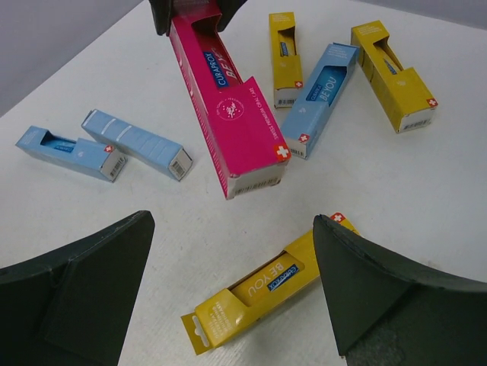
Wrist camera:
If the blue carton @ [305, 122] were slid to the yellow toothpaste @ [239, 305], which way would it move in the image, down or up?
Down.

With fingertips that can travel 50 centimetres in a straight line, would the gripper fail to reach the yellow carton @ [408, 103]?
Nope.

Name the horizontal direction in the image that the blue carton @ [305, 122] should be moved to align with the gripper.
Left.

